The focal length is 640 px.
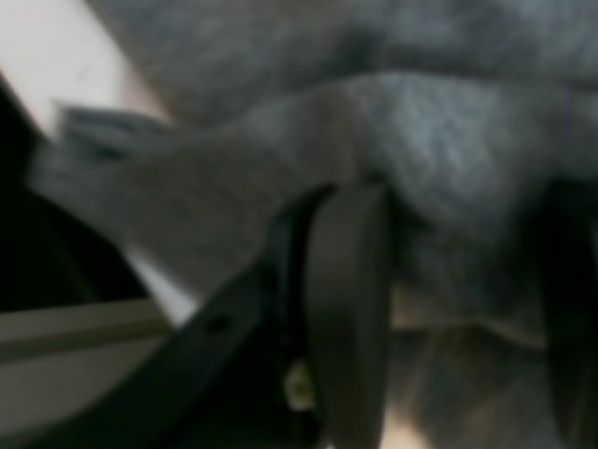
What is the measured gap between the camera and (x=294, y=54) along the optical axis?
0.14 metres

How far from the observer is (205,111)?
0.16 meters

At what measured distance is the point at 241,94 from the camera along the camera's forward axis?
152mm

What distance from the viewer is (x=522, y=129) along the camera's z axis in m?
0.10

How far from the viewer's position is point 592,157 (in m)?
0.10

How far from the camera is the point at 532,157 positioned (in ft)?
0.34

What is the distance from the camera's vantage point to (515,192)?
4.09 inches
